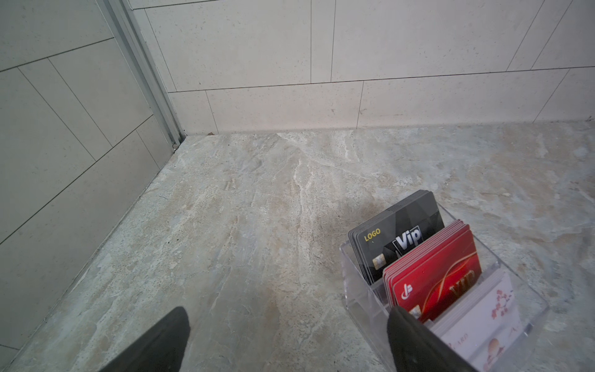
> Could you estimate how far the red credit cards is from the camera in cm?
Approximately 15.1 centimetres
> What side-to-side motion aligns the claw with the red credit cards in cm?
11.0 centimetres to the right
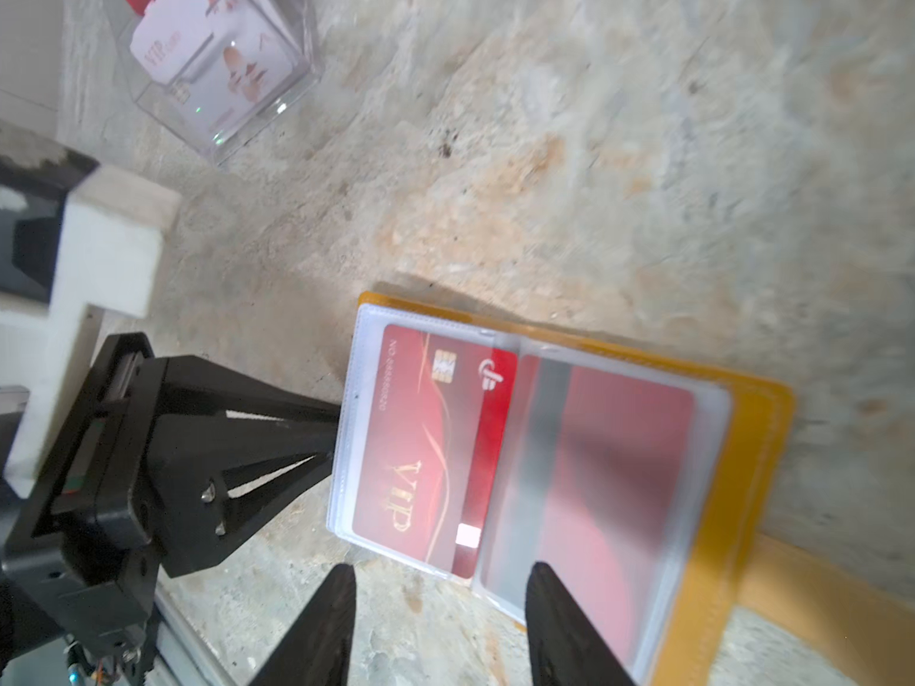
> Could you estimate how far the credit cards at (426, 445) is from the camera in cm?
Approximately 15.5 centimetres
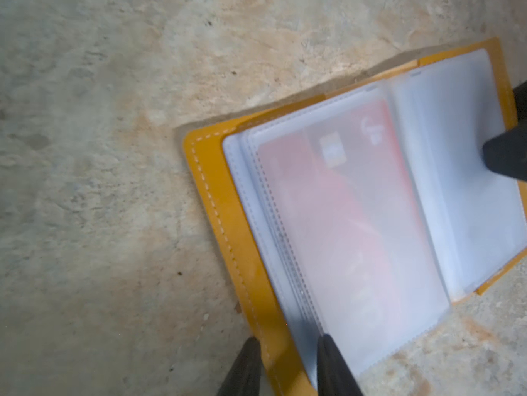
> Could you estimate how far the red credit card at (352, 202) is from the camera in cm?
Approximately 9.9 centimetres
